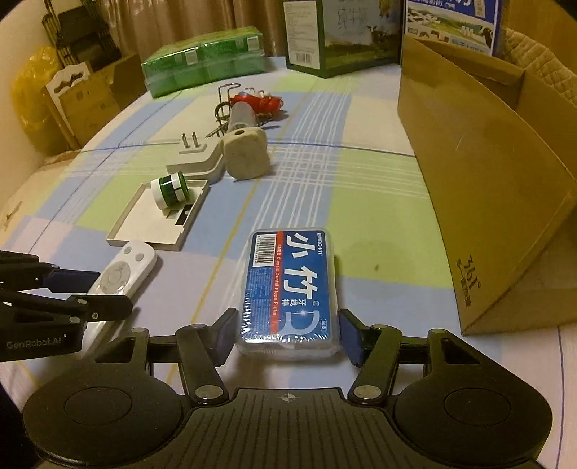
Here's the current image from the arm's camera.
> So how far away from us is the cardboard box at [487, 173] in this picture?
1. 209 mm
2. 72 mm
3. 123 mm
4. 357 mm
3
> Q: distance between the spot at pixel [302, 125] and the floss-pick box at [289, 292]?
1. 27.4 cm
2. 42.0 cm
1
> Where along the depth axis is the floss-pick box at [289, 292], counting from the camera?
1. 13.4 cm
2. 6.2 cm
1
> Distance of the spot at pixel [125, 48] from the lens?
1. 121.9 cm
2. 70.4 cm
1
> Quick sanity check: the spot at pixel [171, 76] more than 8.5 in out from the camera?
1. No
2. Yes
2
